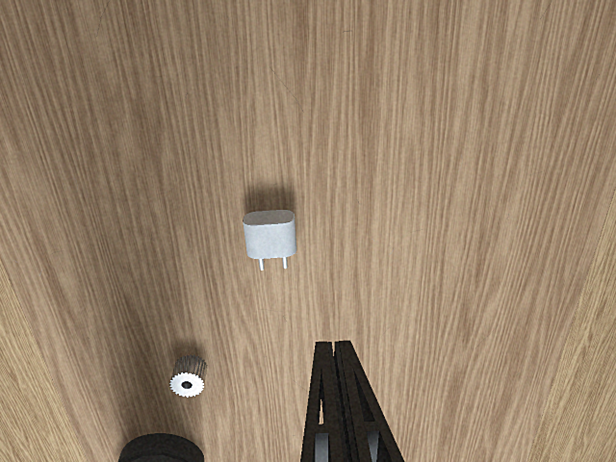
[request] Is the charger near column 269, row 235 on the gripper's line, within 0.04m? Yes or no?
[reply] no
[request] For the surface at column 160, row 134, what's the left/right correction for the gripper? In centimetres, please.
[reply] left: 10cm
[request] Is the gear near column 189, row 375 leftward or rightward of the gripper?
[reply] left
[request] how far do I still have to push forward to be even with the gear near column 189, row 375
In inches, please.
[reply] 8in
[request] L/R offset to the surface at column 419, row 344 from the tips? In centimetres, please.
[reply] right: 11cm
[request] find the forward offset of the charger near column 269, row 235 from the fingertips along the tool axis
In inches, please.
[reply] 8in
